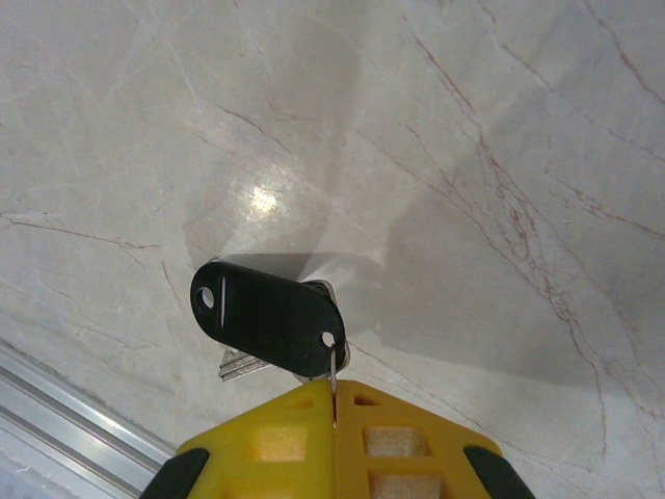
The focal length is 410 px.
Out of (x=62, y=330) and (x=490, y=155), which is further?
(x=62, y=330)

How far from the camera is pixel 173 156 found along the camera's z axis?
0.099 m

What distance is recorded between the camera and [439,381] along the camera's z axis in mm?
108

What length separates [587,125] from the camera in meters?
0.072

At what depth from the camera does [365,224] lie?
93mm

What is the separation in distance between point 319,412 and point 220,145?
62 millimetres

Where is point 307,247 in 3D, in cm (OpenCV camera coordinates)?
(-0.5, -0.1, 10.0)

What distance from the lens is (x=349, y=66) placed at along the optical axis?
0.079 meters

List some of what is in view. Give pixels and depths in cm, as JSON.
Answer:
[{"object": "keys", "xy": [268, 317], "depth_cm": 10.1}, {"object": "silver blade", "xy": [237, 366], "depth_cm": 12.5}]

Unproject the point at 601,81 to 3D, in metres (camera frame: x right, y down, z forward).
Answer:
(0.046, -0.029, 0.069)

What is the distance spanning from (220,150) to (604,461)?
4.88 inches

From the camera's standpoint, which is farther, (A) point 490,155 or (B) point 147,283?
(B) point 147,283

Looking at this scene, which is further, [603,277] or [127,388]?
[127,388]

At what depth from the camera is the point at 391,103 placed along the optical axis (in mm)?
80

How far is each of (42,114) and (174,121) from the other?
40 mm

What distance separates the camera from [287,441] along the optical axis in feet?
0.238

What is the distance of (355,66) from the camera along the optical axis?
0.079 m

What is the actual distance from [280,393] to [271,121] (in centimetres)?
8.2
